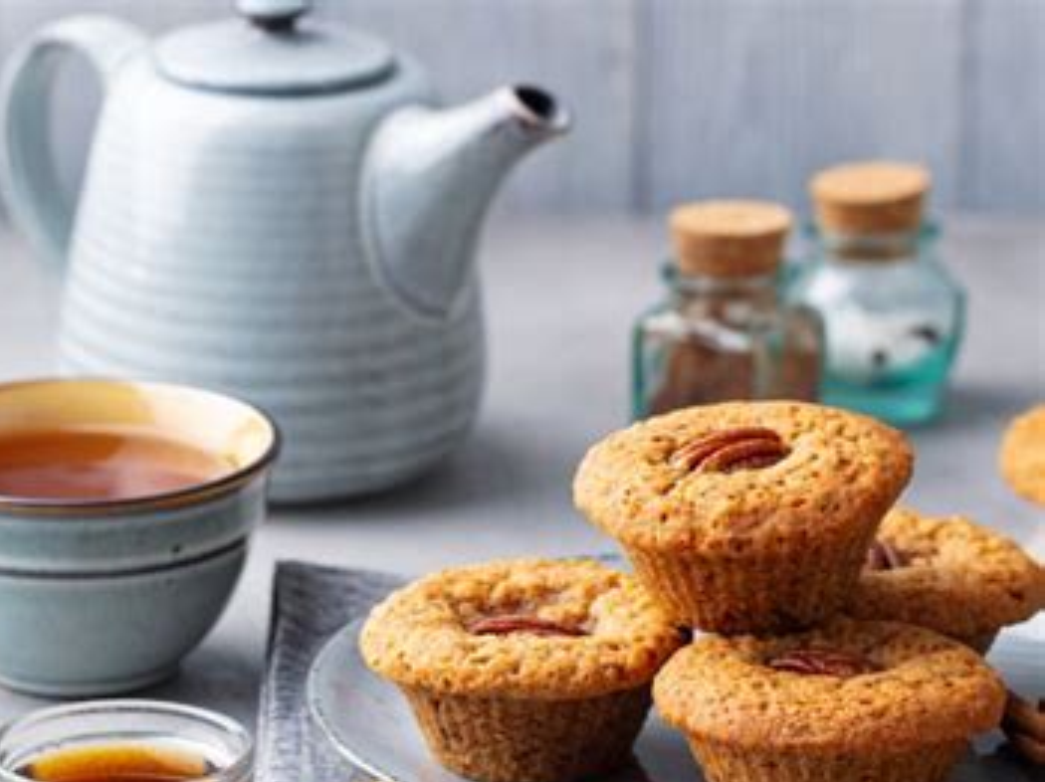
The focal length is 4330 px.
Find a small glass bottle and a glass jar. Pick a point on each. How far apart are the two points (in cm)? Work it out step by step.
Small glass bottle: pixel (882, 293), depth ≈ 134.1 cm
Glass jar: pixel (727, 314), depth ≈ 129.3 cm
Gap in the image plane ≈ 5.3 cm
Depth gap = 134.1 - 129.3 = 4.8 cm
Straight-line distance = sqrt(gap in the image plane^2 + depth gap^2) = sqrt(5.3^2 + 4.8^2) = 7.2 cm
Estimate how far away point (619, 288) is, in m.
1.50
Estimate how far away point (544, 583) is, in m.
1.06
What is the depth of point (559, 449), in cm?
132.1
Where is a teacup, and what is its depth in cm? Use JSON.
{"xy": [64, 547], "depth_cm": 108.8}
